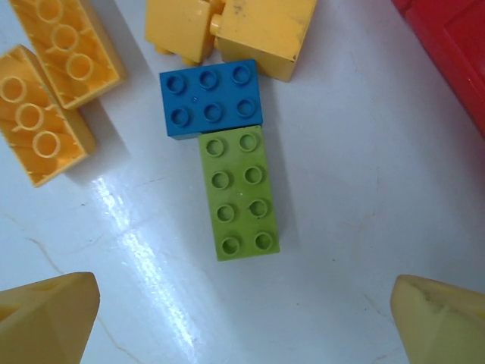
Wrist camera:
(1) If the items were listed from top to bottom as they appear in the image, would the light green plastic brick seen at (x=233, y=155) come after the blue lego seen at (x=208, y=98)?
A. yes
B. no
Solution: A
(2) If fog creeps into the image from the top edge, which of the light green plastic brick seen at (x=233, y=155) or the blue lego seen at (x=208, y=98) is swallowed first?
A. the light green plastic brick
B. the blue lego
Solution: B
